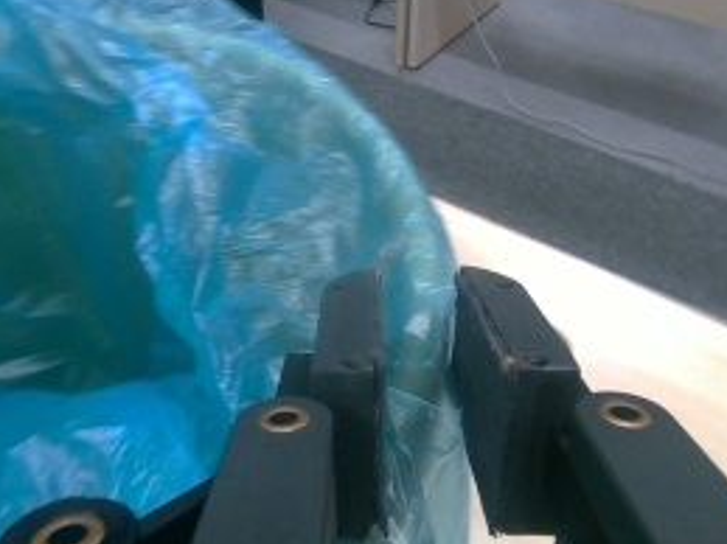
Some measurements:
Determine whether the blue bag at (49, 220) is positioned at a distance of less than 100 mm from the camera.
No.
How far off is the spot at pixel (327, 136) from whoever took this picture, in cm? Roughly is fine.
Roughly 15 cm.
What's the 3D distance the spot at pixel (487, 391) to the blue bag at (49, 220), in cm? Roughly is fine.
Roughly 17 cm.
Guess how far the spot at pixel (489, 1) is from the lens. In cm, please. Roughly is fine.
Roughly 193 cm.
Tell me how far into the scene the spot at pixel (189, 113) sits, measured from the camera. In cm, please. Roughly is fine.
Roughly 17 cm.
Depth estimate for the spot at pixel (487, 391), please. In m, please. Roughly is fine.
Roughly 0.08 m.
